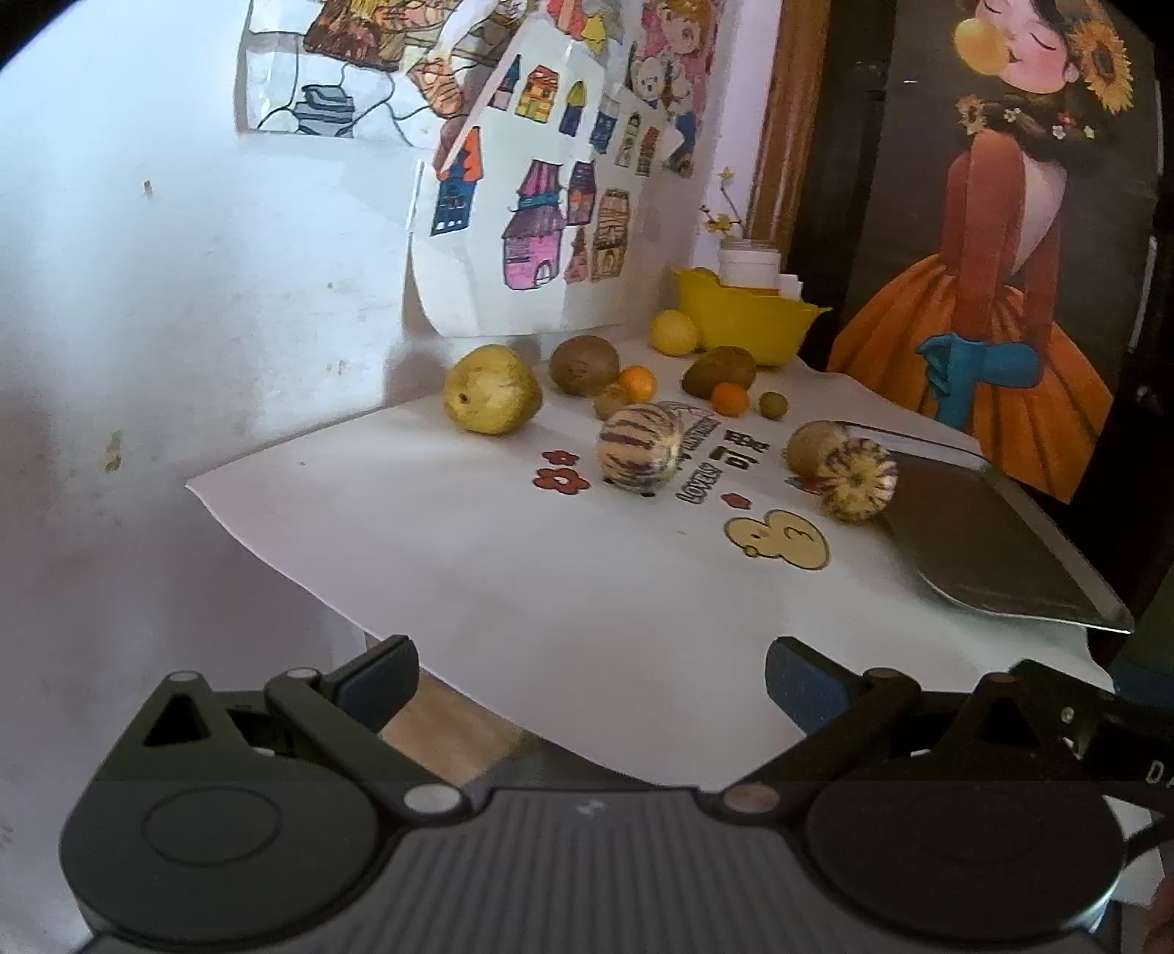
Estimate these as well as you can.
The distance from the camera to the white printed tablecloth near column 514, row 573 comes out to 22 cm.
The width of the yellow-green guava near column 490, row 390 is 6 cm.
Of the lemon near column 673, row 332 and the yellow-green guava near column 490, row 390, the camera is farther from the lemon.
